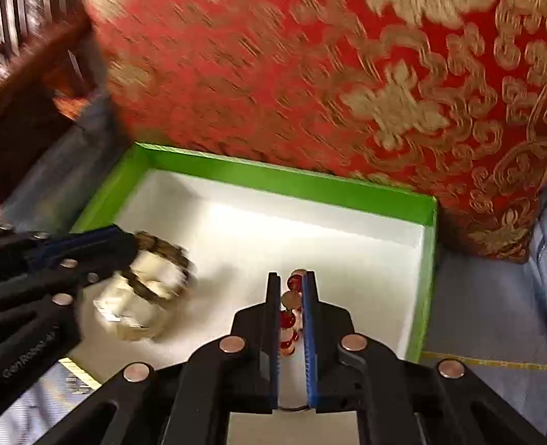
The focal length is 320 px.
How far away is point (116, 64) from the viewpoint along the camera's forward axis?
9.45 inches

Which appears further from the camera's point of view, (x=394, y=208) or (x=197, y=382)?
(x=394, y=208)

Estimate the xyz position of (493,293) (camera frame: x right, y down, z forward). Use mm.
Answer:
(193, 67, 224)

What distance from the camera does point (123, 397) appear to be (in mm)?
59

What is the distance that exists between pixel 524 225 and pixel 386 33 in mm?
191

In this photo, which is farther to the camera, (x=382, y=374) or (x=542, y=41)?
(x=542, y=41)

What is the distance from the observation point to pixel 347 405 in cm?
6.8

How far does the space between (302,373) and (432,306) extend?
0.12 meters

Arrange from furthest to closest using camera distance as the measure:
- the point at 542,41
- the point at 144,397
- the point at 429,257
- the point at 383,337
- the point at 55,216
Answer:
the point at 55,216, the point at 383,337, the point at 429,257, the point at 542,41, the point at 144,397

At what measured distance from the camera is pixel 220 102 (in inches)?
8.56

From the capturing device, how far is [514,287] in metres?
0.22

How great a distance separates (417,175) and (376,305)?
108 millimetres

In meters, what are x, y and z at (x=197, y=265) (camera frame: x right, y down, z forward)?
(-0.071, 0.041, 0.287)

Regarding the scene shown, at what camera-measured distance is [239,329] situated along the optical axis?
0.09 m

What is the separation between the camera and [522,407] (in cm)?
15.8

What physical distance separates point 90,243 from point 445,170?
0.21 m

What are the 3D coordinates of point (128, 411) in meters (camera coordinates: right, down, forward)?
(-0.032, 0.042, 0.055)

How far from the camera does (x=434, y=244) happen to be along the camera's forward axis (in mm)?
185

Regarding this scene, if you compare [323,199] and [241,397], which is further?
[323,199]

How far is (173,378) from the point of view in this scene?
72 mm

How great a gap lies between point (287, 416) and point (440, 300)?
15.4 cm

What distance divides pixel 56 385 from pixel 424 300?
33.2 centimetres

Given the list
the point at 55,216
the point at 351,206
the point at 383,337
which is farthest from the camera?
the point at 55,216
